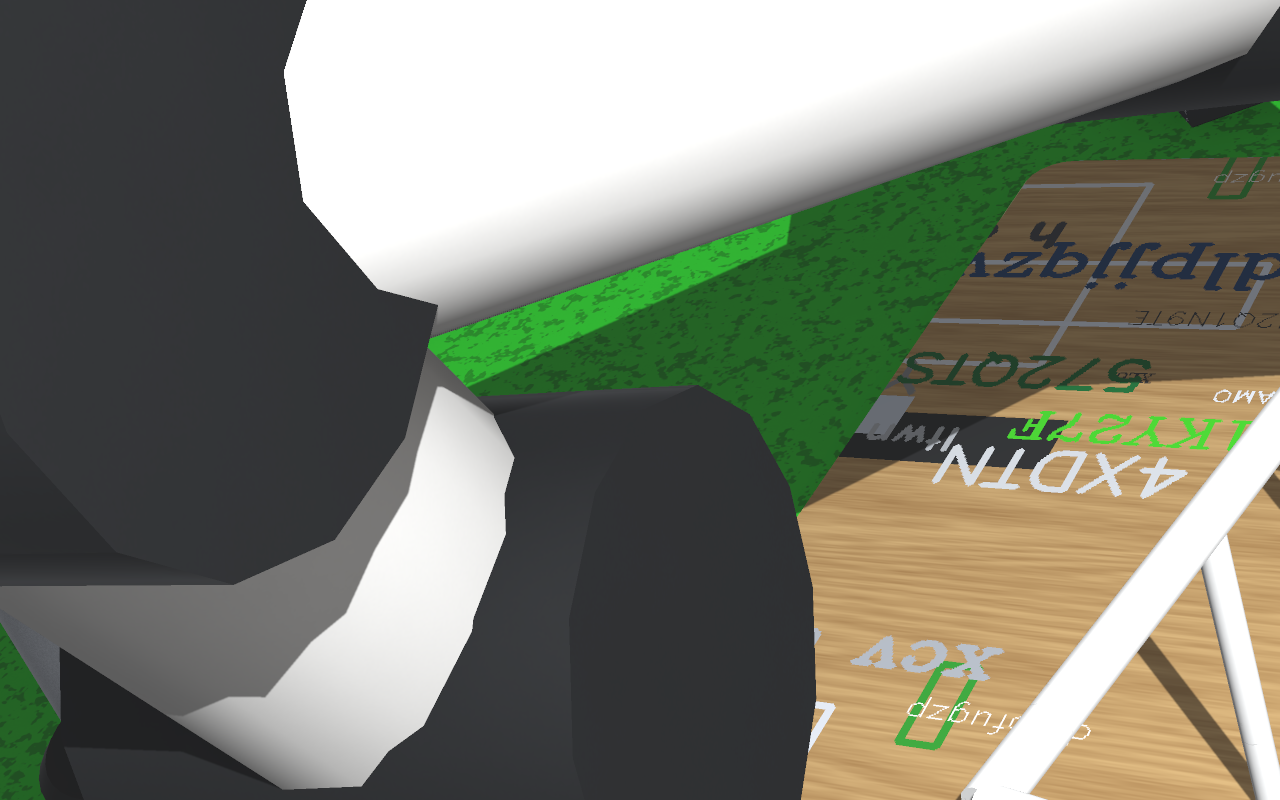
Taking depth into account, the surface at (790,567) and the surface at (1257,94) are 13.5cm apart.
Measured point to point, the surface at (973,640) and the surface at (1016,587) are 2.4cm apart.
The surface at (790,567) appears at a camera distance of 44.4cm.
The surface at (1257,94) lies at roughly 44.3cm from the camera.
From the look of it, the surface at (973,640) is 62.9cm from the camera.
Of the two, the surface at (1016,587) and the surface at (527,425), the one nearest the camera is the surface at (527,425).
Along the camera's viewing axis, the surface at (814,584) is 67.4cm out.
